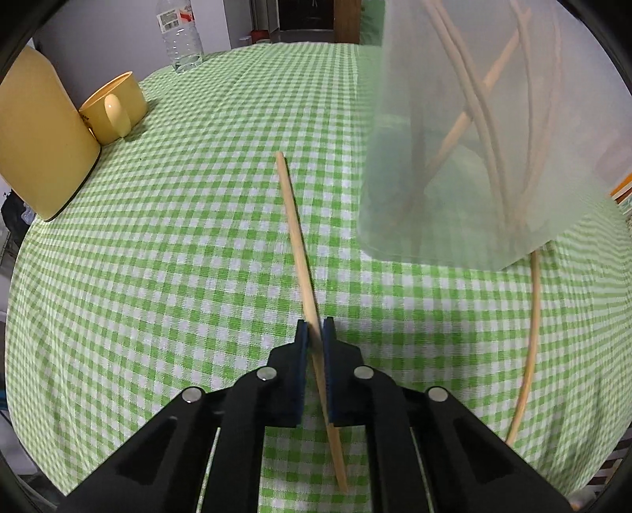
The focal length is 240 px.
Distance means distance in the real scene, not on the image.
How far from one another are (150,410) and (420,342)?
0.173m

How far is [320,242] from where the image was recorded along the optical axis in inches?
5.96

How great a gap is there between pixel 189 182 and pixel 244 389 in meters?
0.172

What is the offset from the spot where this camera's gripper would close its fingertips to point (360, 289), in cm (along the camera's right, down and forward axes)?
(2.8, -2.1, 1.0)

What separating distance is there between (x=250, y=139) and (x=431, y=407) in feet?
0.748

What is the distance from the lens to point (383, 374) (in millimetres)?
78

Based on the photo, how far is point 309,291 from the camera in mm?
139

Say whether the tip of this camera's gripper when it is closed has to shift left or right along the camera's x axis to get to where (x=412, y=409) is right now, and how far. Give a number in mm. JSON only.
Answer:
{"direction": "right", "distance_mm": 33}

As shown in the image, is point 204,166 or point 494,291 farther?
point 204,166

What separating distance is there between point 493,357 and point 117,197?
1.123ft

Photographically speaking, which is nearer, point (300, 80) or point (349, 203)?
point (349, 203)

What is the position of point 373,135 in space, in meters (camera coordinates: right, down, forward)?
(0.022, -0.048, 0.077)

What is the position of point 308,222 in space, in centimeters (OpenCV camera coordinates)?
(-0.3, -2.9, 15.7)

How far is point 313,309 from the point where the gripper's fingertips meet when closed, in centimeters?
1.2

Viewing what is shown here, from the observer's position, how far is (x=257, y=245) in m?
0.151

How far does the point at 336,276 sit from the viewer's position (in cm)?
14.3

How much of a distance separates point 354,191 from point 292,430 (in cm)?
15.9

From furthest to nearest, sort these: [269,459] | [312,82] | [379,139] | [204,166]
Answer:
1. [312,82]
2. [204,166]
3. [269,459]
4. [379,139]

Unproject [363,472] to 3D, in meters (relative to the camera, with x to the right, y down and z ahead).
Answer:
(0.028, 0.115, 0.097)

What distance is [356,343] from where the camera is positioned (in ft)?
0.419

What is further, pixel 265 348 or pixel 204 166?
pixel 204 166

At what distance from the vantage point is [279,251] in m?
0.149

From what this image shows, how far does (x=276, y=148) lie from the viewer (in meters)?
0.188

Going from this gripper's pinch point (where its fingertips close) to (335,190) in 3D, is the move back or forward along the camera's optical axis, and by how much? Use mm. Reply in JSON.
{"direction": "forward", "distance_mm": 38}

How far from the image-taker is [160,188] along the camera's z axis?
0.174 metres

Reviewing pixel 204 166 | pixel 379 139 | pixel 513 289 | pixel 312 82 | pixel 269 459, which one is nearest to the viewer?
pixel 379 139

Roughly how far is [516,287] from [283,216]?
0.185m
